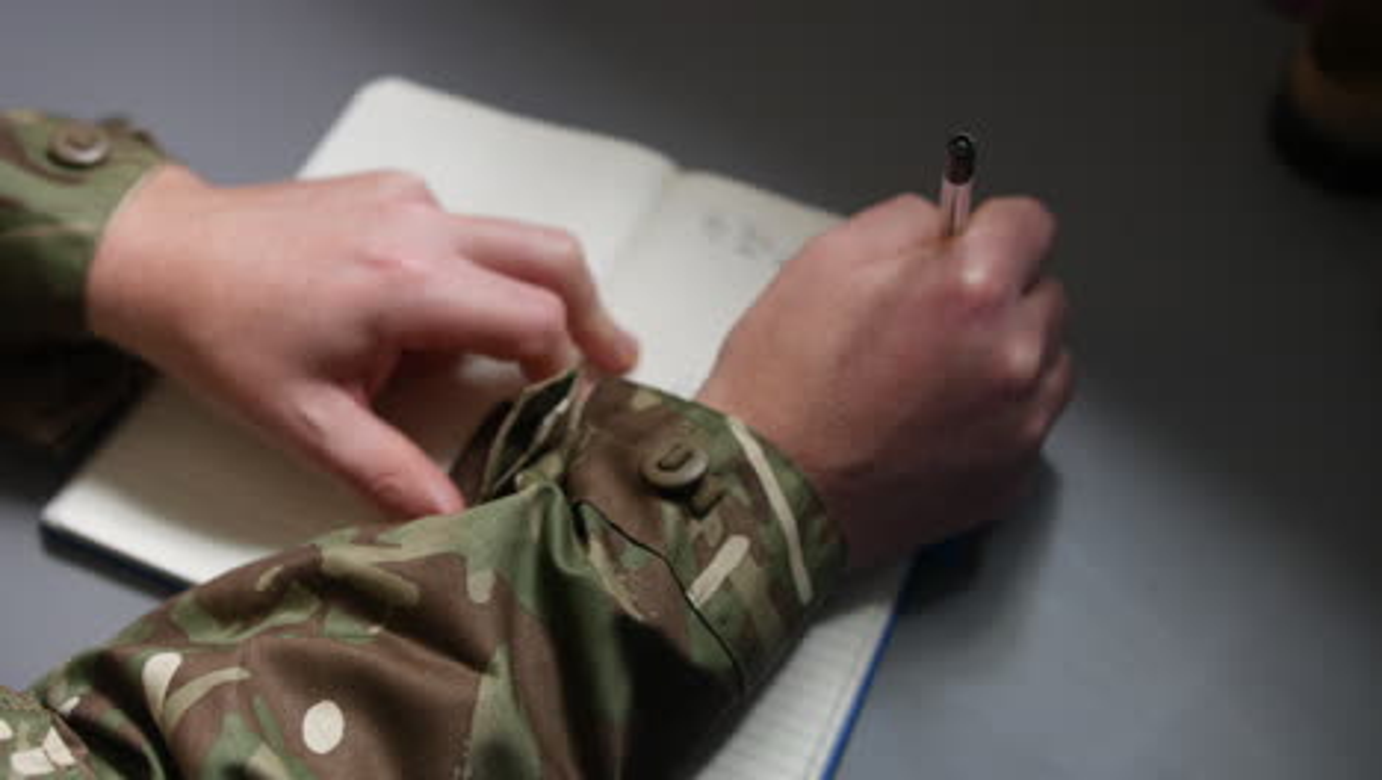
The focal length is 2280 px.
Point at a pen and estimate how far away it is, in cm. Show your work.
Pixel: (958, 184)
Opposite edges: (952, 234), (964, 134)
Size in the image = sqrt((964 - 952)^2 + (234 - 134)^2) = 101 px
Real size: about 2.9 cm
Depth = focal length * real size / size in the image = 2280 * 2.9 / 101 = 65.5 cm
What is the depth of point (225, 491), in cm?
72.4
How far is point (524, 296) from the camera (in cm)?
69.4
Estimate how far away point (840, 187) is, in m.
0.813
